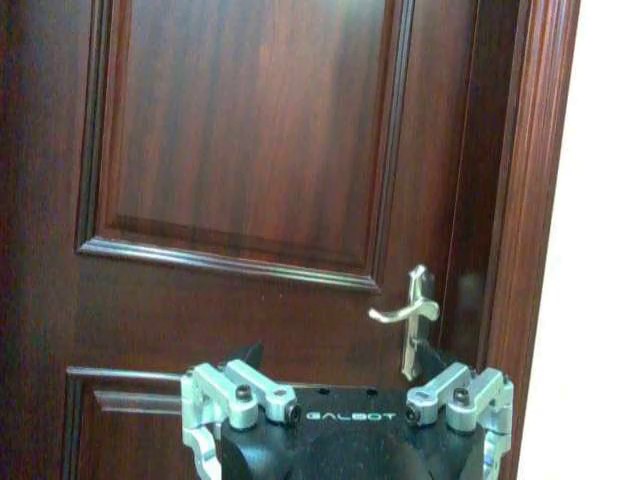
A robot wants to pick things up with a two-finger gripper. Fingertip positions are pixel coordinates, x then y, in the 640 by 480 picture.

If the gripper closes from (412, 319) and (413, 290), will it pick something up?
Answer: Yes

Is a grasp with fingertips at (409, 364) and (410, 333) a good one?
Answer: No

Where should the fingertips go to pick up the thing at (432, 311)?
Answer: [[398, 324], [399, 289]]

